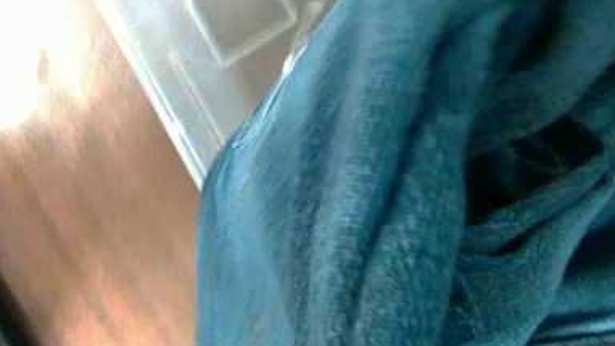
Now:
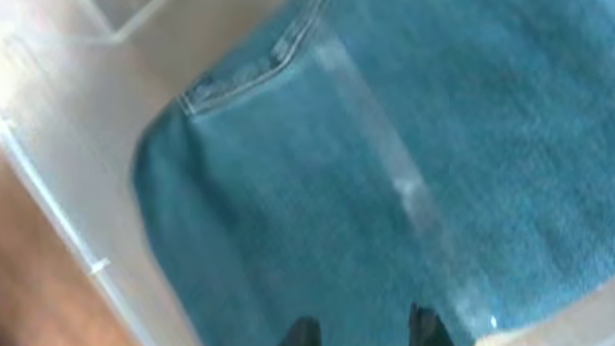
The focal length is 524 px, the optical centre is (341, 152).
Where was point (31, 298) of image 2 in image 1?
[77, 284]
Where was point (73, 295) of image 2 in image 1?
[120, 288]
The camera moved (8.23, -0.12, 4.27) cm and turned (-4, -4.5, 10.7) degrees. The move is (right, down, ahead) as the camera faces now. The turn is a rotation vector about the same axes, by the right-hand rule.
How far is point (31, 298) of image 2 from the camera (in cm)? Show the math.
Same point in image 1: (77, 284)
Lens distortion: small
Without the rotation = (77, 284) rotated by (4, 4.5, -10.7) degrees = (154, 283)
Parallax in x = 154 - 31 = 123 px
Pixels from centre = 154 - 341 = -187 px
Depth = (focal length * move right - pixels from centre * move ahead) / parallax = (524 * 8.23 - (-187) * 4.27) / 123 = (4312.52 - (-798.49)) / 123 = 5111.01 / 123 = 41.6 cm
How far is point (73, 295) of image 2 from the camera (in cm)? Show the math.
Same point in image 1: (120, 288)
Lens distortion: small
Without the rotation = (120, 288) rotated by (4, 4.5, -10.7) degrees = (194, 280)
Parallax in x = 194 - 73 = 121 px
Pixels from centre = 194 - 341 = -147 px
Depth = (focal length * move right - pixels from centre * move ahead) / parallax = (524 * 8.23 - (-147) * 4.27) / 121 = (4312.52 - (-627.69)) / 121 = 4940.21 / 121 = 40.8 cm
